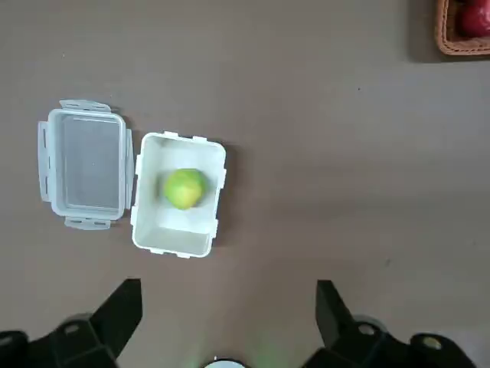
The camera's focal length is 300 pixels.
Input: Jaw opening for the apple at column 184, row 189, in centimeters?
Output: Approx. 8.5 cm
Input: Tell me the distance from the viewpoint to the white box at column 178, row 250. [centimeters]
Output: Approx. 57.0 cm
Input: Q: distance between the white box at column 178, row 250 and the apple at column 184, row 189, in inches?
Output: Approx. 4.6 in
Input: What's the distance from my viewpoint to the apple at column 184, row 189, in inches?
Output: Approx. 22.7 in
